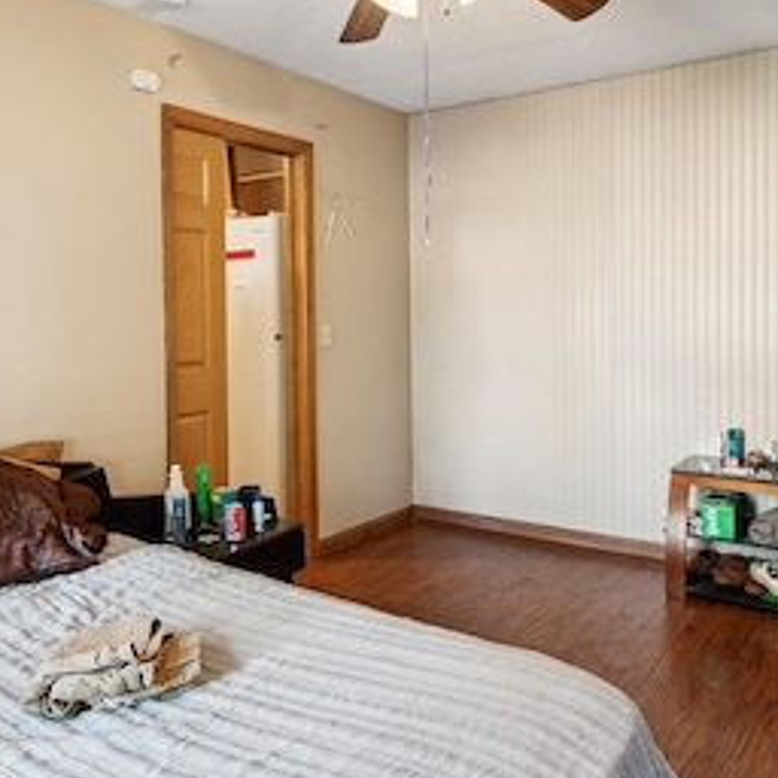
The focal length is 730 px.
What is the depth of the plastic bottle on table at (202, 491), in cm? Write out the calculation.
Edge pixels: (201, 462), (204, 527)
Physical size ~ 26.1 cm
Apparent size = sqrt((204 - 201)**2 + (527 - 462)**2) = 65 px
Distance = focal length * physical size / apparent size = 730 * 26.1 / 65 = 293.1 cm
